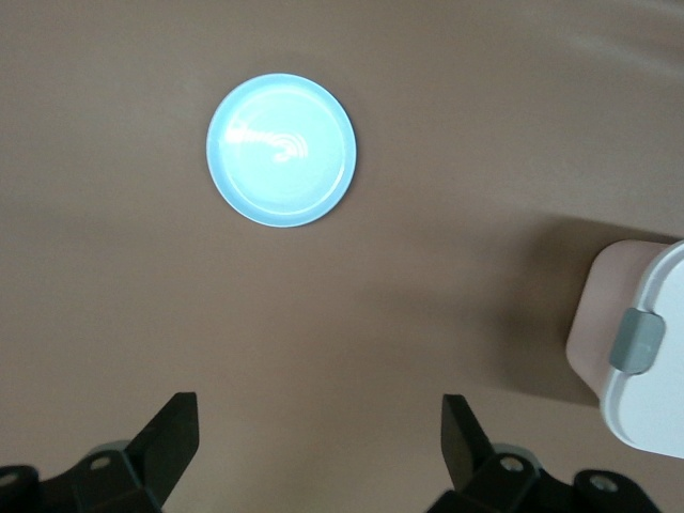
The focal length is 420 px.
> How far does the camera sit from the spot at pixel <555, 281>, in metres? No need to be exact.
0.56 metres.
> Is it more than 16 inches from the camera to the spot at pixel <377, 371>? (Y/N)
Y.
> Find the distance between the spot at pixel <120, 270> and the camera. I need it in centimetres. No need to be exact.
56 centimetres.
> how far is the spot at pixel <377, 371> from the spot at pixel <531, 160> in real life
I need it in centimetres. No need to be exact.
35 centimetres.
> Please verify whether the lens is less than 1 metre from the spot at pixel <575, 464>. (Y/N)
Y.
